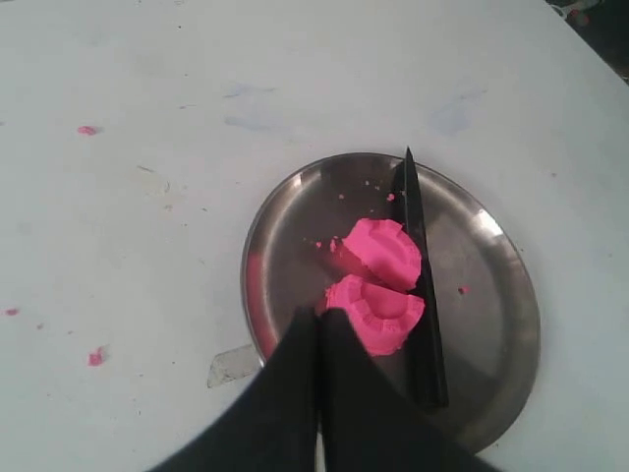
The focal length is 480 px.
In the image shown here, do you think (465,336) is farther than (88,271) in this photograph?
Yes

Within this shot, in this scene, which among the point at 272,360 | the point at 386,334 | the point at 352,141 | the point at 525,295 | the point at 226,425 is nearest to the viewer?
the point at 226,425

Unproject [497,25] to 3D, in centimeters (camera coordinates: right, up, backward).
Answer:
(24.7, 25.3, -65.4)

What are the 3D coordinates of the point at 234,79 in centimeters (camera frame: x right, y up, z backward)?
(-7.8, 13.3, -47.8)

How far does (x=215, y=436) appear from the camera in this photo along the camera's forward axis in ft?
0.218

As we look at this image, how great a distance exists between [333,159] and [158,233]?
16.6 cm

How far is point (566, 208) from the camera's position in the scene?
51.4cm

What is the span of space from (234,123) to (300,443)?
410 millimetres

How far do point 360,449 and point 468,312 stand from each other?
0.380m

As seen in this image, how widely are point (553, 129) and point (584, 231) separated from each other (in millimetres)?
137

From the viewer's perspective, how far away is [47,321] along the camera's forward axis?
326 millimetres

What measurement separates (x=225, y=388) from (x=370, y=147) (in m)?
0.265

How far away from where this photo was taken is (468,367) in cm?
39.1

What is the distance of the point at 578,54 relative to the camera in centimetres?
66.9

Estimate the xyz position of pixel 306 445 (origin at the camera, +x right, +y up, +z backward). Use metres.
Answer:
(-0.001, -0.031, -0.065)

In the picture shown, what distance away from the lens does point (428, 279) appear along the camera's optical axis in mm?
408

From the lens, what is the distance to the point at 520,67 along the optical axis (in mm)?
618

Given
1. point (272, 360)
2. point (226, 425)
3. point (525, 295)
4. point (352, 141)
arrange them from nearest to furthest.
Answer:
point (226, 425)
point (272, 360)
point (525, 295)
point (352, 141)

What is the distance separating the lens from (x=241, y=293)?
35.8 cm

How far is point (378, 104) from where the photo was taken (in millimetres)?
517

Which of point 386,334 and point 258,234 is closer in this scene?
point 386,334

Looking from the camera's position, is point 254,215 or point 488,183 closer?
point 254,215

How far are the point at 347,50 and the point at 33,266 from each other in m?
0.381
